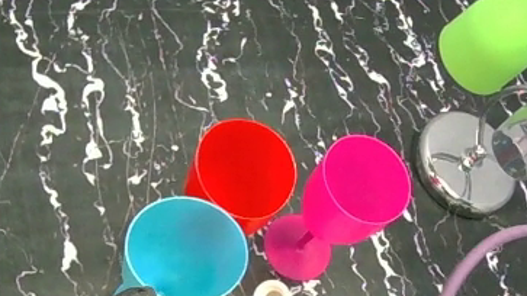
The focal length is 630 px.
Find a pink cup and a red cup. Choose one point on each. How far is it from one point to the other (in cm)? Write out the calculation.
Pink cup: at (359, 187), depth ≈ 58.1 cm
Red cup: at (244, 167), depth ≈ 53.7 cm
Offset in the image plane ≈ 10.0 cm
Depth offset = 58.1 - 53.7 = 4.4 cm
Straight-line distance = sqrt(offset in the image plane^2 + depth offset^2) = sqrt(10.0^2 + 4.4^2) = 10.9 cm
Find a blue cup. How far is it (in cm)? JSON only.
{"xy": [183, 247], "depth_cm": 49.5}
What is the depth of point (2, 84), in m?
0.597
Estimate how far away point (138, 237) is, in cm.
44.8
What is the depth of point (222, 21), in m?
0.738
